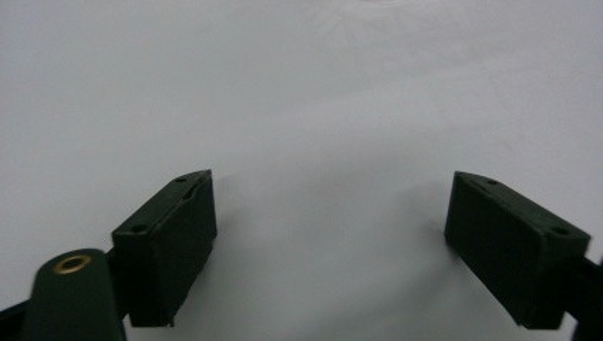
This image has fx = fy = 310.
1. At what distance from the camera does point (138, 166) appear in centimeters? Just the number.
13.1
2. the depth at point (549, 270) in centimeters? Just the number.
6.3
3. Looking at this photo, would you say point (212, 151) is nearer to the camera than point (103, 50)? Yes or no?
Yes.
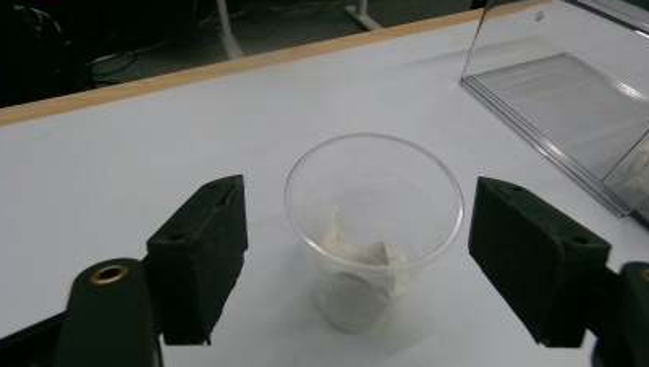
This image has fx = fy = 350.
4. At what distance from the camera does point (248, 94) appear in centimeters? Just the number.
34.5
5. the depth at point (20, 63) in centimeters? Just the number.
104.8
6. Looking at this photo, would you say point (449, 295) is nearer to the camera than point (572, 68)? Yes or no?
Yes.
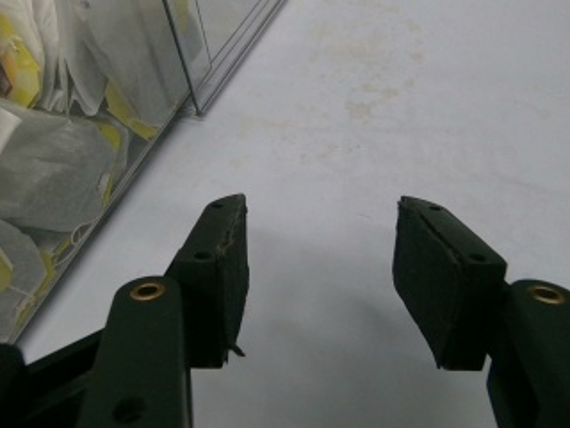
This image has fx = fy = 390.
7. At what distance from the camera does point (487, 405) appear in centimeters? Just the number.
10.2
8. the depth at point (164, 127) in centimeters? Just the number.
16.4
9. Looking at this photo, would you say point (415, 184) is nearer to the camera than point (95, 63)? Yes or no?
No.
